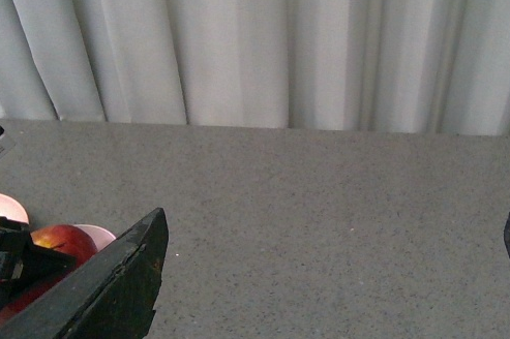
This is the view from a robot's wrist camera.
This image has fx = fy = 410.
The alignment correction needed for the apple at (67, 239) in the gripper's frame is 8 inches left and 8 inches down.
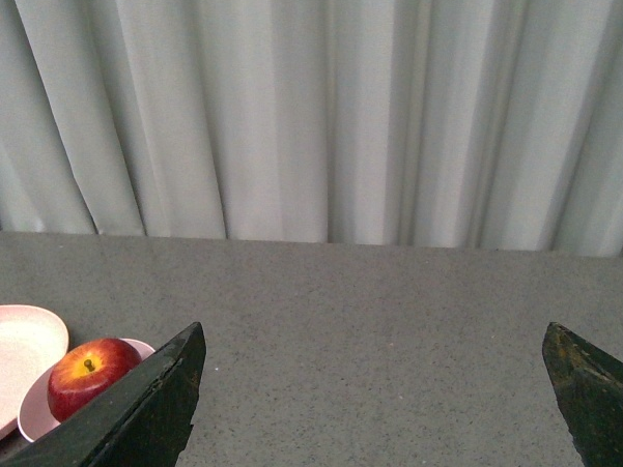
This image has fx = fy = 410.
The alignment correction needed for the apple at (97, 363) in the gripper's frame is 8 inches left and 8 inches down.
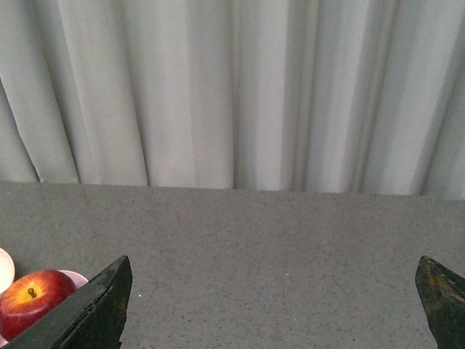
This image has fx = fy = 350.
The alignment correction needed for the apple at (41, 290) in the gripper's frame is 8 inches left and 8 inches down.
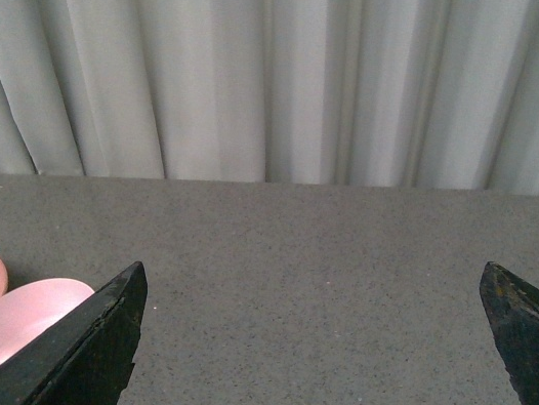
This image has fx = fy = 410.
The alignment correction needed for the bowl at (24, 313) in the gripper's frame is 11 inches left and 10 inches down.
